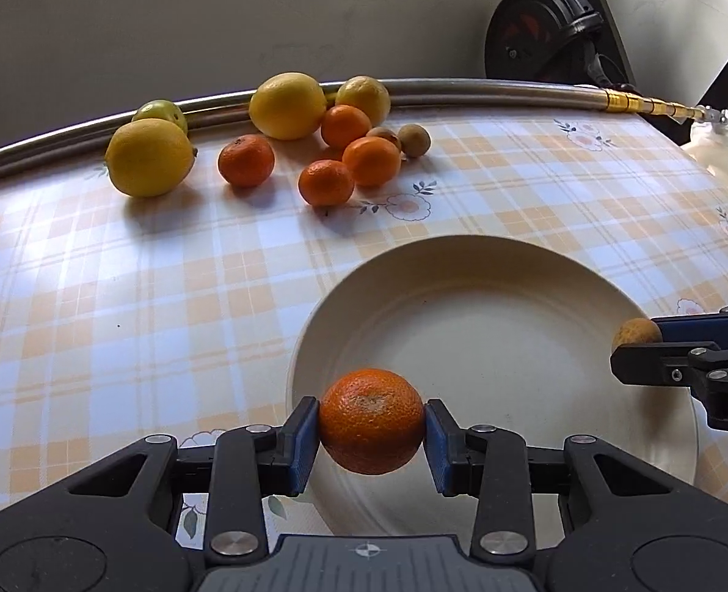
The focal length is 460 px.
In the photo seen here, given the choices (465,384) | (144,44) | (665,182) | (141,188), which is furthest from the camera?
(144,44)

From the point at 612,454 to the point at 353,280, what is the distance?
0.513 feet

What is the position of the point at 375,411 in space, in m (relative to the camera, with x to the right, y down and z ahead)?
(0.003, 0.035, 0.135)

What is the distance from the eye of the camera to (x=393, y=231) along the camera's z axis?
29.0 cm

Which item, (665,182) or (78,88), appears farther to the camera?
(78,88)

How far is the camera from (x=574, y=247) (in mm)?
293

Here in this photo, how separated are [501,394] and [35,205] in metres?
0.357

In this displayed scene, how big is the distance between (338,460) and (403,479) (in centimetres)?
5.5

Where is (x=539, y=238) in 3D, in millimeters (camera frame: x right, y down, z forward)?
(120, -40, 297)

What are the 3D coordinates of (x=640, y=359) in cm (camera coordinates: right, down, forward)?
(11.9, 2.7, 16.9)

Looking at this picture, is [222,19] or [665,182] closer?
[665,182]

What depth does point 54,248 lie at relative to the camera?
0.260 meters

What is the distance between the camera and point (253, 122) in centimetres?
34.6

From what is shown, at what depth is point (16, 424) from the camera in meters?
0.177

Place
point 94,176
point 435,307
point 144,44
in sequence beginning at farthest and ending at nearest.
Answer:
point 144,44 > point 94,176 > point 435,307

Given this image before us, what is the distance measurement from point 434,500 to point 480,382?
65mm

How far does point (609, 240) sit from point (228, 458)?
0.309 m

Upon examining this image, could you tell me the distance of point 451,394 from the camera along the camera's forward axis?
21.1 centimetres

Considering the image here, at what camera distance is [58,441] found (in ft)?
0.580

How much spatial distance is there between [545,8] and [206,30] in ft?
3.122

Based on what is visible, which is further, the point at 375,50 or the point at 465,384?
the point at 375,50

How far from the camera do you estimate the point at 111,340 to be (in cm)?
21.8

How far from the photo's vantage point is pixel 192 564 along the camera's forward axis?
0.183 ft
